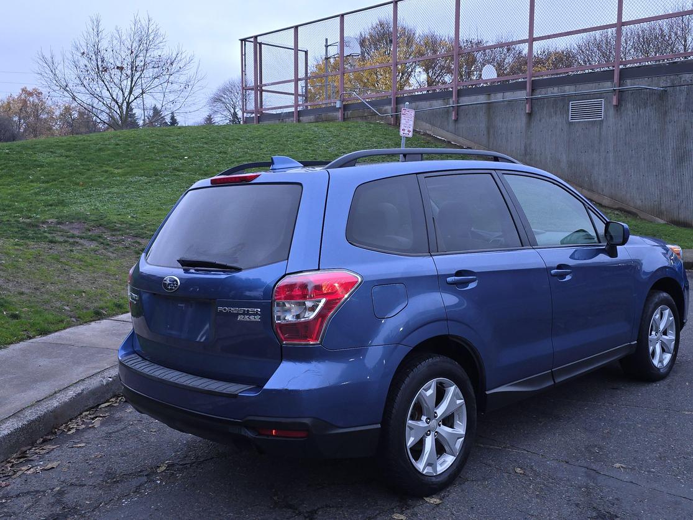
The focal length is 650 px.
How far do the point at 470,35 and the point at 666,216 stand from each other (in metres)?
7.89

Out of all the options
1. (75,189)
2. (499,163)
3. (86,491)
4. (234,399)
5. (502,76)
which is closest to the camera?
(234,399)

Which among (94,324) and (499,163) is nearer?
(499,163)

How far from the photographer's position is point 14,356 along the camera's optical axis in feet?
18.4

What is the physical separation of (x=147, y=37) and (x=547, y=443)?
38.0 m

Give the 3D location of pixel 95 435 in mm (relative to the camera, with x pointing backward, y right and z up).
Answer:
(-4430, -1715, -1199)

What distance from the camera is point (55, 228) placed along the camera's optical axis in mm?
11078

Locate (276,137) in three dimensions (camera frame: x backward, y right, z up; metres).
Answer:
(-21.34, -2.31, 4.04)

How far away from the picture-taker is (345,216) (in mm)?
3201

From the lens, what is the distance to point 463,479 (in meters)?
3.57

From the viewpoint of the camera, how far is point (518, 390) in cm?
388

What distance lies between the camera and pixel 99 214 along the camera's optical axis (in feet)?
41.4

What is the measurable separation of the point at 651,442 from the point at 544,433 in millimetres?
635

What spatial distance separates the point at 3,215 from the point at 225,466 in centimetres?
1003

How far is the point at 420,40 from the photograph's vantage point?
69.8 feet

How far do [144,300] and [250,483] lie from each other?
1171mm

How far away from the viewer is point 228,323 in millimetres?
3090

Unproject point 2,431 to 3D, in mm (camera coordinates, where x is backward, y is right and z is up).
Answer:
(-4055, -2152, -1070)

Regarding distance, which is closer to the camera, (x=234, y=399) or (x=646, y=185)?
(x=234, y=399)

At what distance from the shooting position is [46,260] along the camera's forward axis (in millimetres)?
8750

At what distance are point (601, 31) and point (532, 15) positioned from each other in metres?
2.08

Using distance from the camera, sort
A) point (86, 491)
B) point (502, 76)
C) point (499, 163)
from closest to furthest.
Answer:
1. point (86, 491)
2. point (499, 163)
3. point (502, 76)

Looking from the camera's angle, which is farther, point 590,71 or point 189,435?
point 590,71
